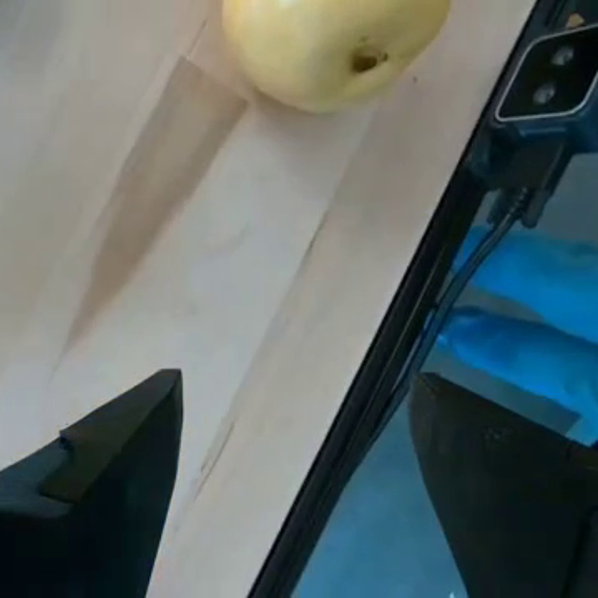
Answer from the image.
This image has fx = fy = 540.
| fingertip distance (the pear) | 11 cm |
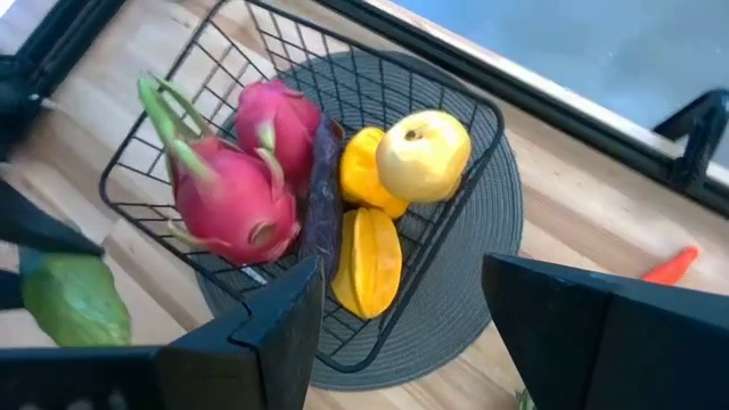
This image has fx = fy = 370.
| fingertip distance (the yellow pear at (424, 154)) | 17 cm |
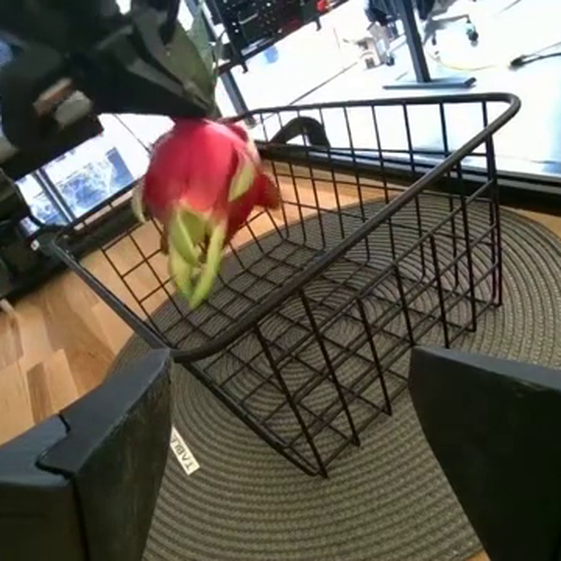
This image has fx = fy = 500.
| fingertip distance (the fruit at (200, 178)) | 24 cm |
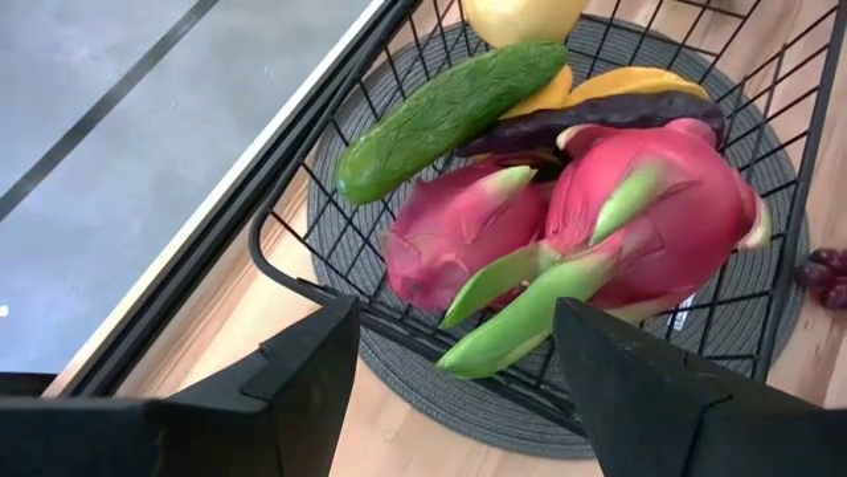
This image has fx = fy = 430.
| fingertip distance (the cucumber at (445, 113)) | 15 cm |
